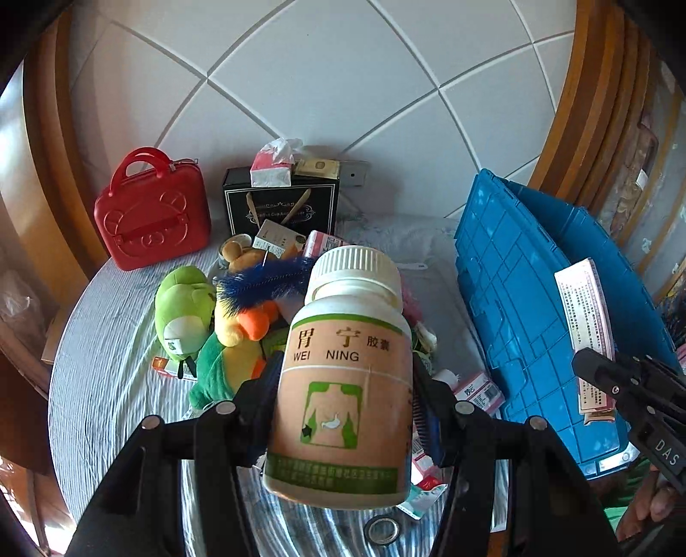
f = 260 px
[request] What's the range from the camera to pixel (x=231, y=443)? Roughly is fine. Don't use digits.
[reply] Six centimetres.
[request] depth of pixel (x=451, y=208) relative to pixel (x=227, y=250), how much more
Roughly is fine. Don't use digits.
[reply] Thirty-nine centimetres.
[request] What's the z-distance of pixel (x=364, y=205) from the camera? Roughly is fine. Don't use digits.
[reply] Eighty centimetres.
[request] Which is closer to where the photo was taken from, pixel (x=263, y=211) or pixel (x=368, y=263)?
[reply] Pixel (x=368, y=263).
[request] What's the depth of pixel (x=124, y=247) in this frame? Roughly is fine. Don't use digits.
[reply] Forty-eight centimetres.
